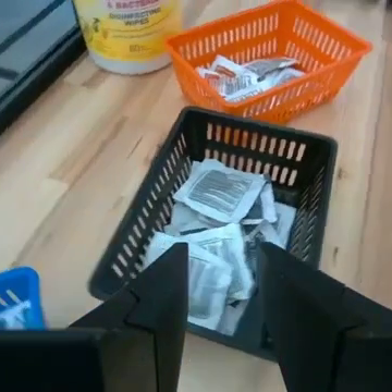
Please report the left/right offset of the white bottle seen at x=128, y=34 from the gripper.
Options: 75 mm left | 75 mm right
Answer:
75 mm left
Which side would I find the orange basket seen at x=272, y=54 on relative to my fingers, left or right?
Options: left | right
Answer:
right
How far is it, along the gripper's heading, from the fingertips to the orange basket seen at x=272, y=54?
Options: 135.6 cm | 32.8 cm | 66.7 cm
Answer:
32.8 cm
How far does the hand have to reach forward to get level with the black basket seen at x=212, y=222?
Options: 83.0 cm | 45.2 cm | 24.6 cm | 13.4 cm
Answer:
13.4 cm
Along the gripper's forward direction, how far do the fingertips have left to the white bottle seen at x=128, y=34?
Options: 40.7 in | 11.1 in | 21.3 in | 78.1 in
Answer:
11.1 in
